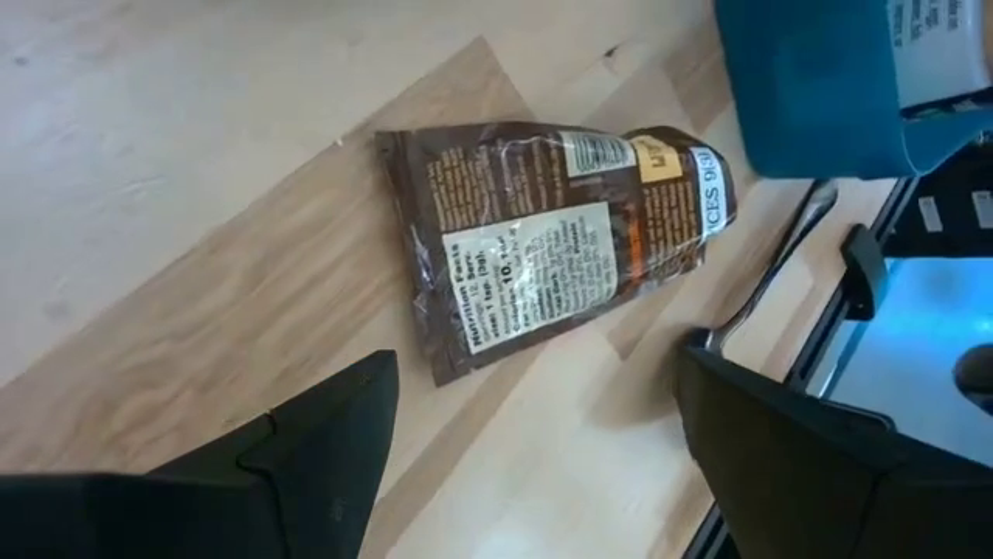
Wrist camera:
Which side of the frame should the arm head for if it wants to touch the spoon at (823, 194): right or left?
right
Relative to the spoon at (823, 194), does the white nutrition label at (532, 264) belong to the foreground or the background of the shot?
the foreground
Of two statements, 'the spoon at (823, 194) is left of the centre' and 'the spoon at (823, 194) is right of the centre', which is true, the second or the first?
the second
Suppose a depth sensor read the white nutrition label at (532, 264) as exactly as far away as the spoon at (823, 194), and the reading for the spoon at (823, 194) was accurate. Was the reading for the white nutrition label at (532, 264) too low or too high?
too high
